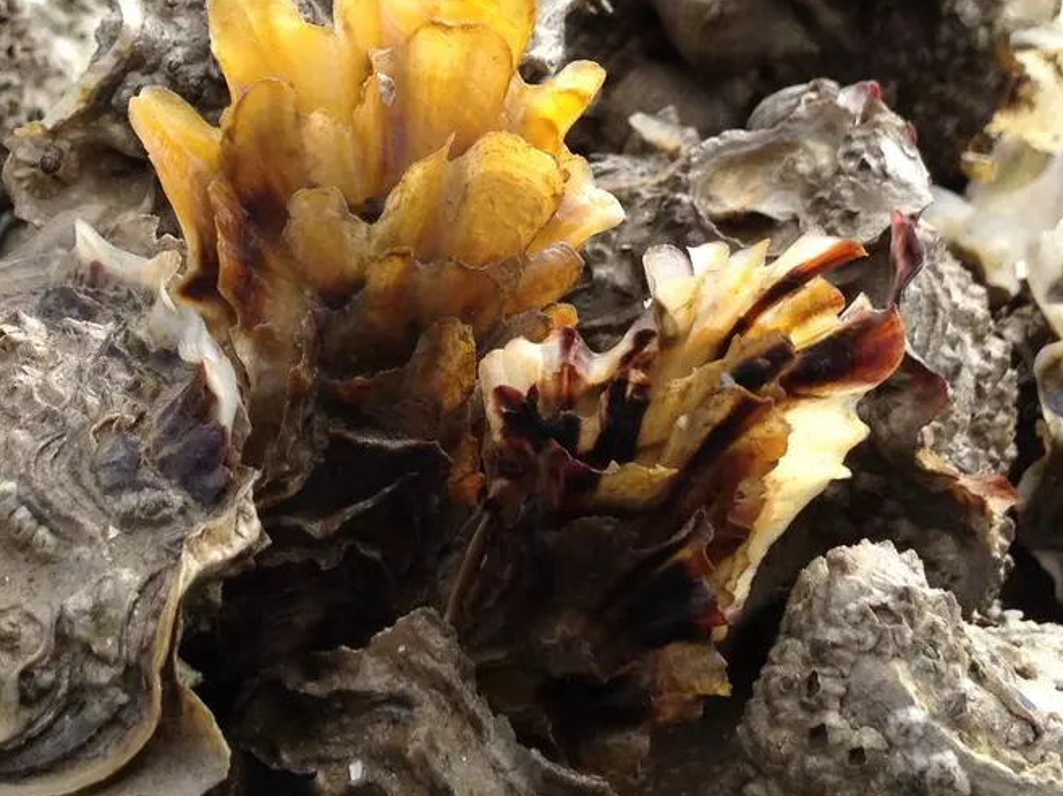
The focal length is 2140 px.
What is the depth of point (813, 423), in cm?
19.9
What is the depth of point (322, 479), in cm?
20.2
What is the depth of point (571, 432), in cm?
19.3
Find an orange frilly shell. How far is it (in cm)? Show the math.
Location: (377, 167)
Edge pixels: (178, 219), (597, 93)
Size in the image = √((597 − 178)² + (219 − 93)²) = 438 px
Physical size ≈ 4.0 cm
Depth = focal length × physical size / size in the image = 2140 × 4.0 / 438 = 19.5 cm
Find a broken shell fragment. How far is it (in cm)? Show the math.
Location: (660, 468)
Edge pixels: (502, 664), (842, 245)
Size in the image = √((842 − 502)² + (664 − 245)²) = 540 px
Physical size ≈ 5.0 cm
Depth = focal length × physical size / size in the image = 2140 × 5.0 / 540 = 19.8 cm
